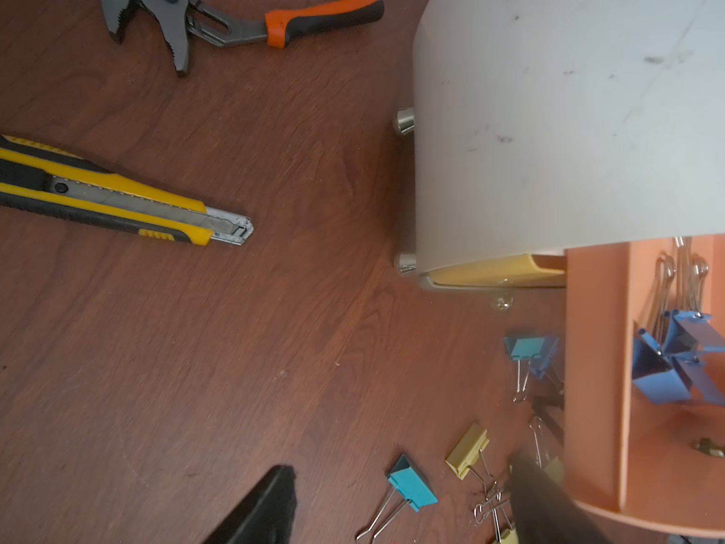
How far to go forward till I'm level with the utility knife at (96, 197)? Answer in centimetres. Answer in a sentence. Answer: To be level with the utility knife at (96, 197), the gripper must still advance 13.1 cm.
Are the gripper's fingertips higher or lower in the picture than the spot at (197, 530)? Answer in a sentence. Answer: The gripper's fingertips are higher in the picture.
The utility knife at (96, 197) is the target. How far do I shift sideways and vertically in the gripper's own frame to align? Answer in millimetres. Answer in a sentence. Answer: It's 184 mm to the left and 49 mm up in the gripper's frame.
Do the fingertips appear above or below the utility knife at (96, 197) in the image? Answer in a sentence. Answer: The fingertips appear below the utility knife at (96, 197) in the image.
